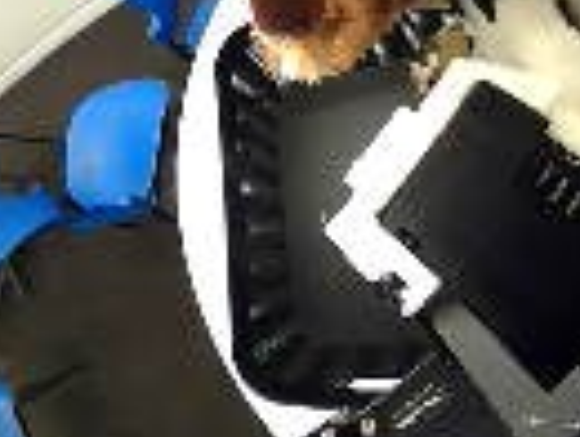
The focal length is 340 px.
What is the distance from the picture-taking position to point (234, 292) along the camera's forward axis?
0.953 feet

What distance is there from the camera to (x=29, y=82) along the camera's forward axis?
6.763 feet

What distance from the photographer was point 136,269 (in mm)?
1525

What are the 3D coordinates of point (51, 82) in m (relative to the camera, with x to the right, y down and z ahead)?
(-1.713, -0.961, 1.932)

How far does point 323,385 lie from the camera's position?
283mm

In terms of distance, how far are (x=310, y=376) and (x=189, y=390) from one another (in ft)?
4.298

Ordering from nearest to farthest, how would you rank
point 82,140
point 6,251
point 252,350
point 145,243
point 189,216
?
1. point 252,350
2. point 189,216
3. point 6,251
4. point 82,140
5. point 145,243

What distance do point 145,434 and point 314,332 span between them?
157.0 cm

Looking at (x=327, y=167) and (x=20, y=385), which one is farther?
(x=20, y=385)

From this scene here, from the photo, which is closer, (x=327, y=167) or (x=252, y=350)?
(x=252, y=350)

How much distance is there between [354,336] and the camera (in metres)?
0.377

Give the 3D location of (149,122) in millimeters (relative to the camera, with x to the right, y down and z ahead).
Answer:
(-422, -286, 932)

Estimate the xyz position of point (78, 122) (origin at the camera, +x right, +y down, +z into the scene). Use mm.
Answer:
(-755, -334, 1027)

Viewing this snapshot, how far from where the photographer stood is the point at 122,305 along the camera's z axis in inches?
60.39

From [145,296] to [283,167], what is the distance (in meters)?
1.340

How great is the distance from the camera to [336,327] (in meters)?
0.385

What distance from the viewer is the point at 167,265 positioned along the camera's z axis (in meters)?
1.471

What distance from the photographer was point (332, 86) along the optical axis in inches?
16.09

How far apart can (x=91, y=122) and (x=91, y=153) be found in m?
0.121

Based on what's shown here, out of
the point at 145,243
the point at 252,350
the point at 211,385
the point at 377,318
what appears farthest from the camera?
the point at 145,243

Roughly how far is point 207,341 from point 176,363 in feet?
0.677

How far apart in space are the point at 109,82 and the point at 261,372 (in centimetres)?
196.1

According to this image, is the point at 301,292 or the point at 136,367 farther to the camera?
the point at 136,367
